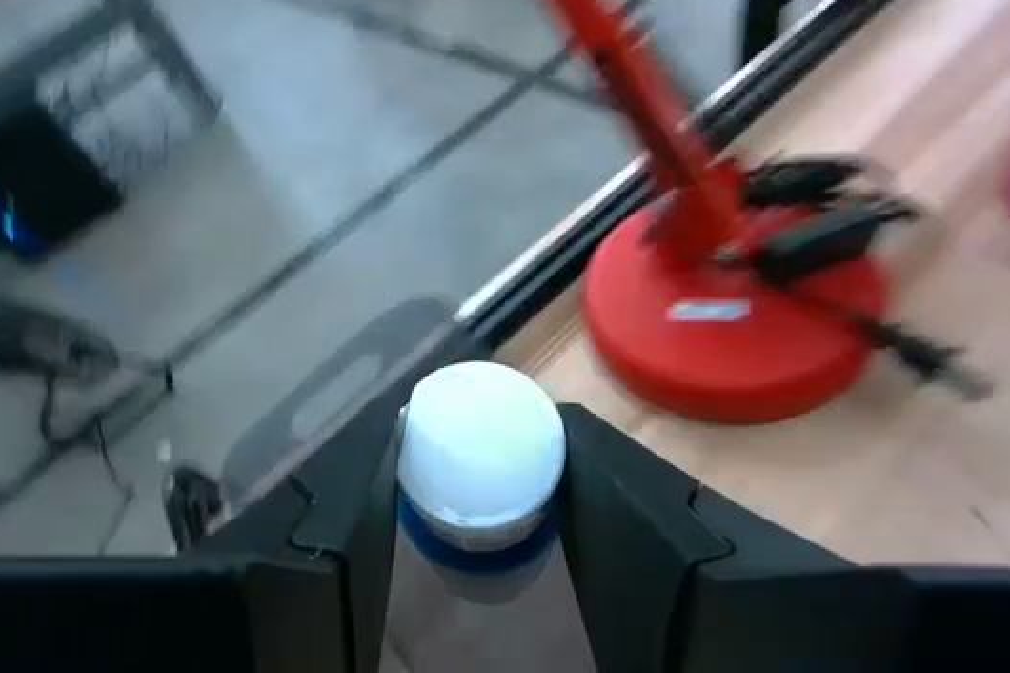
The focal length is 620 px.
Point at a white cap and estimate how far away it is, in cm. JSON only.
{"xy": [483, 445], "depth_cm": 9.3}
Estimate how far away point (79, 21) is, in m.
2.312
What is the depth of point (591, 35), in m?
0.272
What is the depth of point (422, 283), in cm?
166.2
